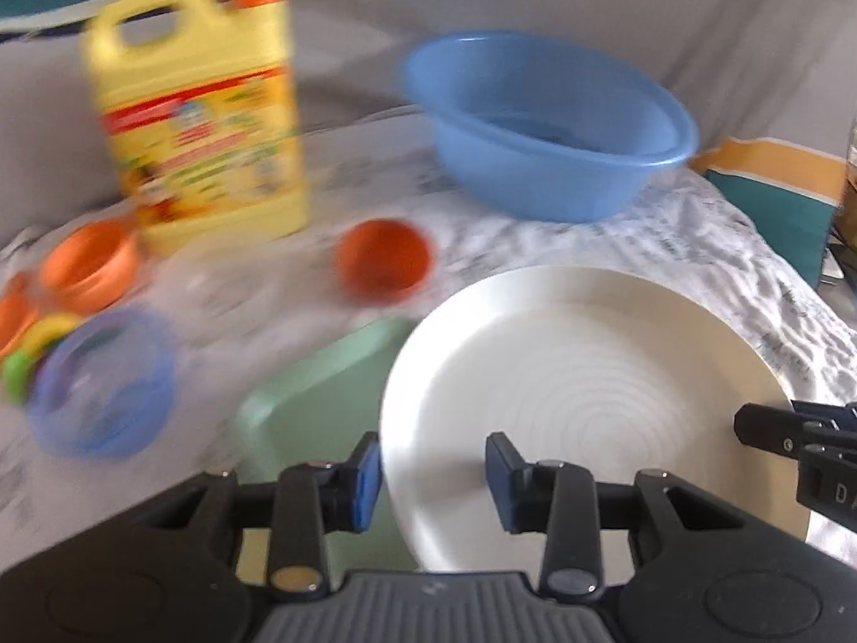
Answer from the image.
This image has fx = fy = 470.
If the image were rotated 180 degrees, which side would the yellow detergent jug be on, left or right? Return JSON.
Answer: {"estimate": "right"}
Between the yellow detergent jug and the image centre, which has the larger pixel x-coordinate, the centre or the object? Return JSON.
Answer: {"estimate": "the centre"}
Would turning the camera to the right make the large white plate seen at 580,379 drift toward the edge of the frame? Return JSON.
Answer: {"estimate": "no"}
